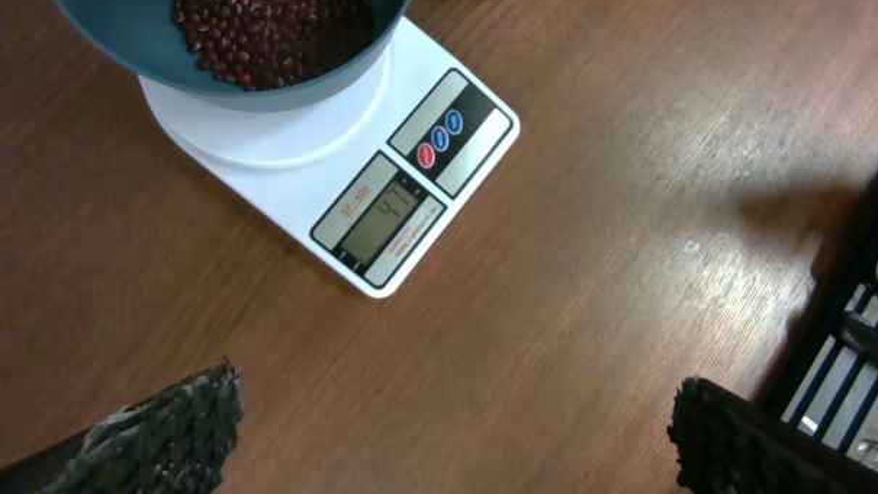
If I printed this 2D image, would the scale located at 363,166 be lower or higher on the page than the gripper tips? higher
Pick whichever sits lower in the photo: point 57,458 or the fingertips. point 57,458
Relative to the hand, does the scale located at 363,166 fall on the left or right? left
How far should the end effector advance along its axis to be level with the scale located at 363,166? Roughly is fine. 0.21m
